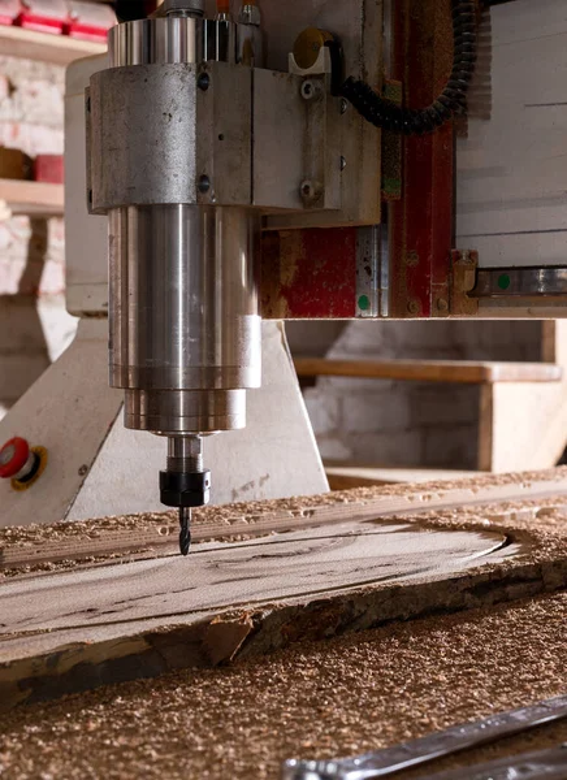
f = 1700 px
Input: The white painted brick seen at column 388, row 449 length? (in m)
Output: 0.18 m
Input: Which has more distance from the camera: the wooden plank seen at column 429, row 371 or the white painted brick seen at column 388, row 449?
Output: the white painted brick
Input: Distance between the wooden plank seen at column 429, row 371 and the white painted brick seen at column 388, row 449 please
(in m)
Output: 0.82 m
